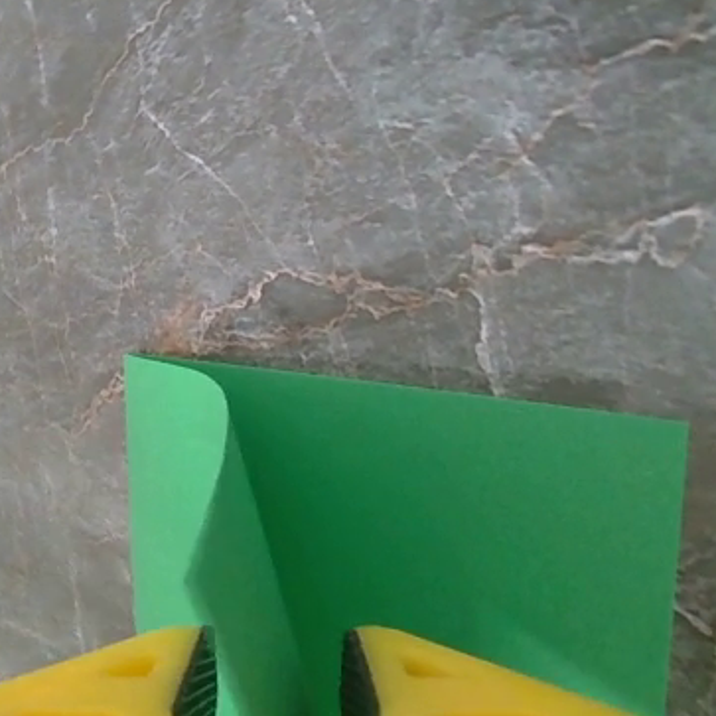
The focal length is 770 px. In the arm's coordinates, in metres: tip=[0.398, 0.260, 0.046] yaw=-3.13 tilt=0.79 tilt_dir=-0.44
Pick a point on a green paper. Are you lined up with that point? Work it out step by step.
Green paper: pixel (306, 505)
Going straight down, the gripper lands at: (388, 599)
Gap right in the image ~ -0.015 m
Gap up in the image ~ 0.011 m
Image right, in the arm's axes = (cos(yaw), sin(yaw)) = (cos(-3.13), sin(-3.13)) = (-1.000, -0.012)
Image up, in the arm's axes = (-sin(yaw), cos(yaw)) = (0.012, -1.000)
Move = gap right * image right + gap up * image up = -0.015 * (-1.000, -0.012) + 0.011 * (0.012, -1.000) = (0.015, -0.011) m
Goal = tip + move = (0.398, 0.260) + (0.015, -0.011) = (0.413, 0.249) m
Length of the move = sqrt(0.015**2 + (-0.011)**2) = 0.019 m
Lined up (within 0.02 m)? 0.019 < 0.02, so yes
